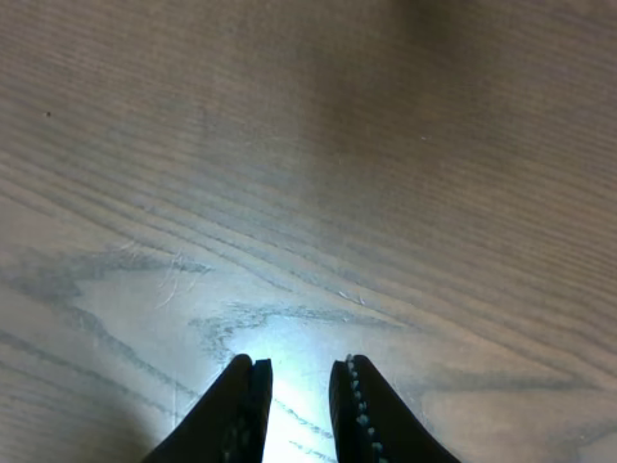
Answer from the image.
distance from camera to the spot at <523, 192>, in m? Roughly 0.219 m.
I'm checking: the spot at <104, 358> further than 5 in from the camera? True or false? True.
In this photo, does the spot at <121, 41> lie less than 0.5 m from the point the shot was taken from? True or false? True.
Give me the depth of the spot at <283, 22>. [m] Roughly 0.206 m.
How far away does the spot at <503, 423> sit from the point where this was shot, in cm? Roughly 23.4 cm.
